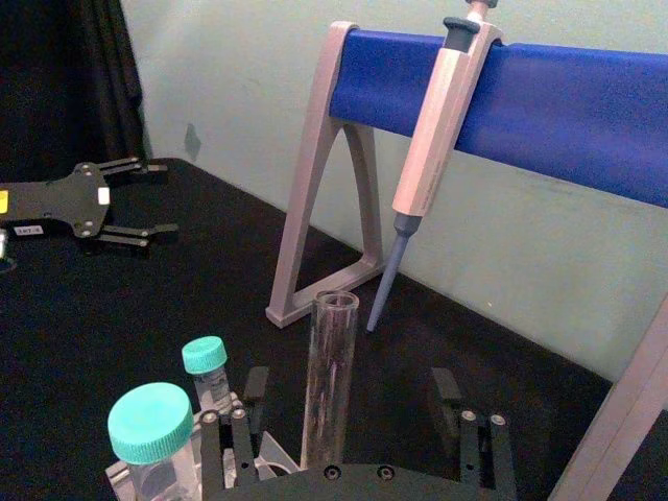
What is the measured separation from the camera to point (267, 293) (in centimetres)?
46.7

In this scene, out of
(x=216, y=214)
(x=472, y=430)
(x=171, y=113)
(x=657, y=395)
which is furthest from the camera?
(x=171, y=113)

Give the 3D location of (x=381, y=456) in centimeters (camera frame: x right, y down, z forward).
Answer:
(3.7, 15.4, 30.6)

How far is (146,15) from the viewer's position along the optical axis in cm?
74.7

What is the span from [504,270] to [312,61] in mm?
334

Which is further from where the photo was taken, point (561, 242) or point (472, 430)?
point (561, 242)

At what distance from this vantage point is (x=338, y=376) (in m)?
0.160

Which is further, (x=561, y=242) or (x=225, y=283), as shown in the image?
(x=225, y=283)

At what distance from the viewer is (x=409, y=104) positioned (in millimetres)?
291

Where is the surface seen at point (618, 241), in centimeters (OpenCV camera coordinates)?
(23.4, -0.7, 33.2)

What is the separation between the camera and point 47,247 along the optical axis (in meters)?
0.531

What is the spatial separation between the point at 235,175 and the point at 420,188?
1.714 feet

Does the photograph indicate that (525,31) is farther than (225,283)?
No

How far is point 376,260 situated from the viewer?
49.8 centimetres

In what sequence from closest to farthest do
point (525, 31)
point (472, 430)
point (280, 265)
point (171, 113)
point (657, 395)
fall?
point (472, 430) < point (657, 395) < point (525, 31) < point (280, 265) < point (171, 113)

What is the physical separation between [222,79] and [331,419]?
2.025ft

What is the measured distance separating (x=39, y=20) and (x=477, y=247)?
86.2 centimetres

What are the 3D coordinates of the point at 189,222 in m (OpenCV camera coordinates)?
(-0.209, -0.041, 0.606)

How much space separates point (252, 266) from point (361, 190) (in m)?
0.172

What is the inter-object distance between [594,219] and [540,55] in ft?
0.559

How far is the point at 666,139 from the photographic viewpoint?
196 millimetres

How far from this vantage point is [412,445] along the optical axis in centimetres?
31.3

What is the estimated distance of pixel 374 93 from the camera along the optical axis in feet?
1.022
